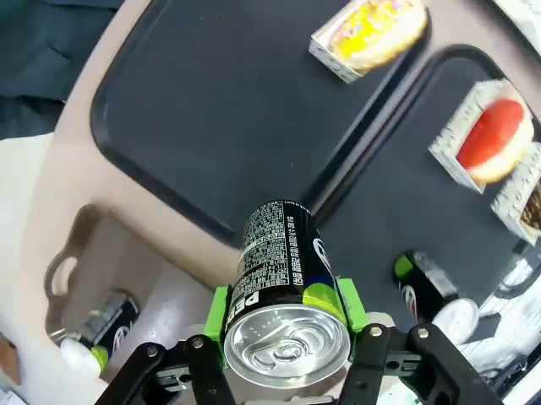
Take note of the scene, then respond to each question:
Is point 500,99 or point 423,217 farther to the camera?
point 423,217

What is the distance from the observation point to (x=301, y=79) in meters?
0.279

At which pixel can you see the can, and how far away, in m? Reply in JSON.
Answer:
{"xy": [284, 270], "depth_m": 0.126}

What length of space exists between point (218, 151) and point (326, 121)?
0.113 meters

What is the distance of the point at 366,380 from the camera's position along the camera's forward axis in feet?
0.259

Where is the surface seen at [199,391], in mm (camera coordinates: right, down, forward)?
(-23, 52, 80)

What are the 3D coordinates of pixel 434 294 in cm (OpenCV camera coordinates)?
(14.3, 6.9, 24.5)

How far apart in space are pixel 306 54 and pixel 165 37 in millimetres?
148

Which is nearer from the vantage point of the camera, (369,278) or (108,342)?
(108,342)

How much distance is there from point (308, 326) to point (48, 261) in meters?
0.416

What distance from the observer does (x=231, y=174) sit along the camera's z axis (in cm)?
30.9

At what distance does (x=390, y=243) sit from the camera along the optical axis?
330 mm

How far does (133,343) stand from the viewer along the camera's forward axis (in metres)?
0.384

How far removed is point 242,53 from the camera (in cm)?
27.2

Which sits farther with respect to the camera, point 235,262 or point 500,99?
point 235,262

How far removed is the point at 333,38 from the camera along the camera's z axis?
217 mm

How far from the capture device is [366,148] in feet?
0.979

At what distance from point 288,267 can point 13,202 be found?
433 millimetres
